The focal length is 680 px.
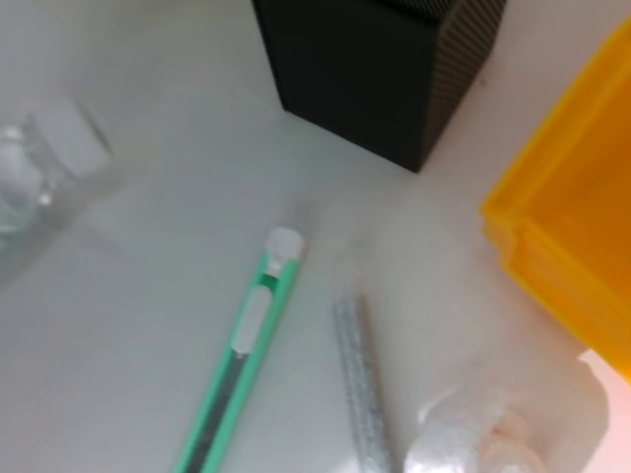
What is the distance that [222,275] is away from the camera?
0.293 meters

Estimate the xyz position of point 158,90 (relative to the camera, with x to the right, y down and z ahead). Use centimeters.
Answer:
(-7.5, -6.9, 32.8)

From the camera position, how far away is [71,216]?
31.0cm

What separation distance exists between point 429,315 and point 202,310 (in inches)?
3.76

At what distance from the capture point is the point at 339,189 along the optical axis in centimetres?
30.2

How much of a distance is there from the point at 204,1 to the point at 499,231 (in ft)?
0.651

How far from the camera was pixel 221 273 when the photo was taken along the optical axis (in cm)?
29.4

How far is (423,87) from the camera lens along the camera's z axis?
233mm

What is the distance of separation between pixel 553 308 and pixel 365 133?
0.104 m

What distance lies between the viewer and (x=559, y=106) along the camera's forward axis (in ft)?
0.633

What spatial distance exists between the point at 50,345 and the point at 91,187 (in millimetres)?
73

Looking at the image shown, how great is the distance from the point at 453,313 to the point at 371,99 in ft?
0.304

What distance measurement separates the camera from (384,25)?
211 millimetres

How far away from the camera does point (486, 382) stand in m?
0.269

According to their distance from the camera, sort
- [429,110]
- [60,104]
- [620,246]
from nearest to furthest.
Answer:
[429,110], [620,246], [60,104]

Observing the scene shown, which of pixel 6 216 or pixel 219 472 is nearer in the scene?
pixel 219 472

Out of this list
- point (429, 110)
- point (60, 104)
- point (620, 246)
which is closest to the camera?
point (429, 110)

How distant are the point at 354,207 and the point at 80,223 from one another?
0.403ft

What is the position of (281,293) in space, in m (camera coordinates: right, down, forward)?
(-0.014, 0.024, 0.282)

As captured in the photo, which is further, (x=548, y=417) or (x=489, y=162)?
(x=489, y=162)

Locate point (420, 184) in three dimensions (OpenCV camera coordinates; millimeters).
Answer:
(46, -23, 299)

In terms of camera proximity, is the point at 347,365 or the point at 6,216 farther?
the point at 6,216

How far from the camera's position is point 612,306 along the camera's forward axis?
0.689ft
